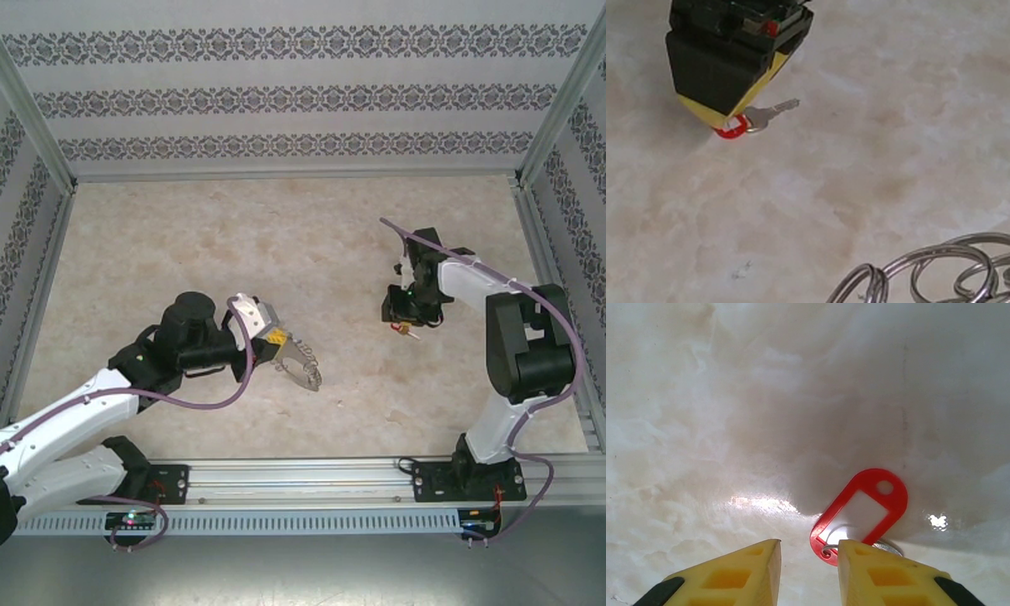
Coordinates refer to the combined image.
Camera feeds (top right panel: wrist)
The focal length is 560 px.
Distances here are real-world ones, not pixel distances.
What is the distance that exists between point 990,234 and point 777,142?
154 millimetres

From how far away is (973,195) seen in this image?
38.0 cm

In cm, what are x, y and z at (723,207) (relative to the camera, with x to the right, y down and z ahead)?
(-5.4, 3.6, 34.9)

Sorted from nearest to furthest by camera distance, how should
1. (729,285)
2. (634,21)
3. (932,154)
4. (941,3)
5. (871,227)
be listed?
(729,285) → (871,227) → (932,154) → (634,21) → (941,3)

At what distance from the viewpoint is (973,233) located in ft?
1.17

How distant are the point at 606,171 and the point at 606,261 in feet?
0.23

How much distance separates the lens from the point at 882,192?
1.220ft

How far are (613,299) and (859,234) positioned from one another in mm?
152

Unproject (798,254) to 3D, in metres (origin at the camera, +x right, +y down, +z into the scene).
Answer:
(-0.006, 0.062, 0.331)

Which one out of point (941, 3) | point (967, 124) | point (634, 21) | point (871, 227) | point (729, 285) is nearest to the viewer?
point (729, 285)

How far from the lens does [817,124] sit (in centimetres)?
41.1

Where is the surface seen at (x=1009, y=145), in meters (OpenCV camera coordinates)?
(0.147, -0.003, 0.417)

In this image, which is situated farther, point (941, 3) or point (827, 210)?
point (941, 3)

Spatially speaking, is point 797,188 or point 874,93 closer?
point 797,188

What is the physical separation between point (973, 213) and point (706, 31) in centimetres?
20.5

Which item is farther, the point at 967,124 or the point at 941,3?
the point at 941,3

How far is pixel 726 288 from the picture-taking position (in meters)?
0.31

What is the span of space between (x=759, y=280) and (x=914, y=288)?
0.09 m

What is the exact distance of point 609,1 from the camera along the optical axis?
0.49 metres

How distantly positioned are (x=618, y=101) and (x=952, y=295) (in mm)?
269

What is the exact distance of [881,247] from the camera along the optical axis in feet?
1.12

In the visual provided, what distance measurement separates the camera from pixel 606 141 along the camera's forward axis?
378mm

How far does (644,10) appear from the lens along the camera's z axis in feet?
1.61
